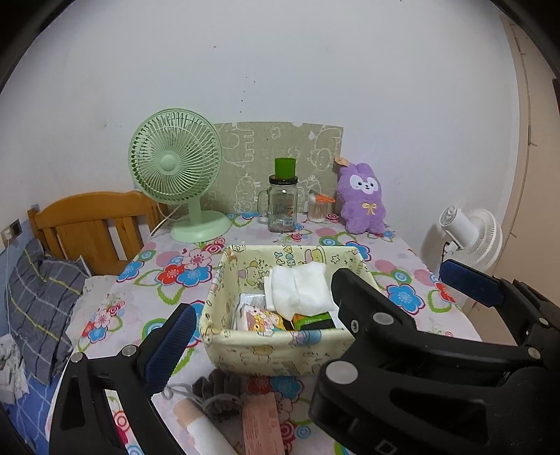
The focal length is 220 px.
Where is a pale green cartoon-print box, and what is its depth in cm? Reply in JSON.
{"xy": [244, 352], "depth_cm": 18.7}
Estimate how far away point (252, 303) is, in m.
0.325
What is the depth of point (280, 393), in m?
0.210
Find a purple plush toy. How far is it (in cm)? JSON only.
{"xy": [358, 188], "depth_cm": 55.2}
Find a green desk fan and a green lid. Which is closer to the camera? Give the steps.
Green desk fan: pixel (175, 149), depth ≈ 35.3 cm
Green lid: pixel (284, 166), depth ≈ 48.7 cm
Compare the depths: 35.3 < 48.7
Closer: green desk fan
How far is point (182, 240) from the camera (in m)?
0.506
